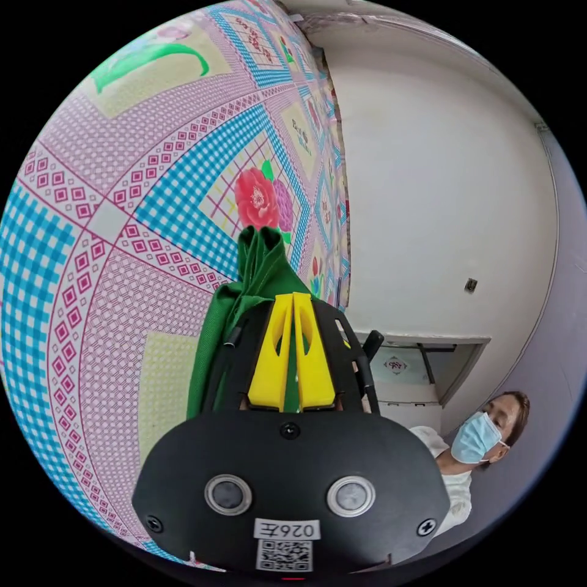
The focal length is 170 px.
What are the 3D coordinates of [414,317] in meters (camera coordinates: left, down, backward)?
(-1.079, 0.162, -1.339)

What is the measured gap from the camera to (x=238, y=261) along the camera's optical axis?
17.8cm

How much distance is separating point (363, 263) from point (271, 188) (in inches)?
49.05

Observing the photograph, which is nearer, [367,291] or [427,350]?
[367,291]

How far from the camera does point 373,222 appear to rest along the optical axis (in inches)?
45.54

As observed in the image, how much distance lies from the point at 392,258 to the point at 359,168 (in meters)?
0.735

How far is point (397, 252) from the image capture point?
118.7 cm

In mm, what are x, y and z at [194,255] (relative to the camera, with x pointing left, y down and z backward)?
(84, -36, -127)

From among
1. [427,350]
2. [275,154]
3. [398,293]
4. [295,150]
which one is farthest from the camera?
[427,350]

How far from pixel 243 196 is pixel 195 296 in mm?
130

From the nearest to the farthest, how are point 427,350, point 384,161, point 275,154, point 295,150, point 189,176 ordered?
point 189,176, point 275,154, point 295,150, point 384,161, point 427,350

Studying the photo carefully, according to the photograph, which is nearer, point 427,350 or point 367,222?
point 367,222

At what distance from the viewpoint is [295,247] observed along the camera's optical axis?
352 millimetres

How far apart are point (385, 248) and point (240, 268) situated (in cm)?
133.5

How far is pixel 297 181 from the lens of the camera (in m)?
0.340

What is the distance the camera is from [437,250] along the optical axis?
104.0cm

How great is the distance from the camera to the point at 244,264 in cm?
17.7

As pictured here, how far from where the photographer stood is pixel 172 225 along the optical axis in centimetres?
10.2

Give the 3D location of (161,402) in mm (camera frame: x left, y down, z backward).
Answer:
(102, 78, -93)

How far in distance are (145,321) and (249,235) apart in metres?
0.136

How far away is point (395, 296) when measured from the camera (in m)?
1.338

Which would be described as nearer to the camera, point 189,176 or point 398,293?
point 189,176

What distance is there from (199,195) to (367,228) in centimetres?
133.2
